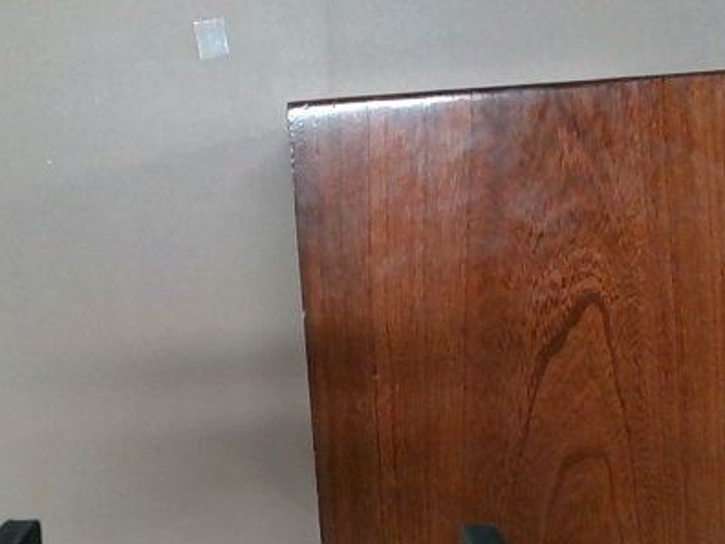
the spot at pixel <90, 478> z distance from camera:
60 cm
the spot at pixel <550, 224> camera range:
39 cm
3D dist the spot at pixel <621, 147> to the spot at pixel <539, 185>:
5 cm
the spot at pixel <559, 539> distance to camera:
42 cm
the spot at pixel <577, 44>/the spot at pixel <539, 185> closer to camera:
the spot at pixel <539, 185>
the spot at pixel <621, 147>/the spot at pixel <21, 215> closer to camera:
the spot at pixel <621, 147>
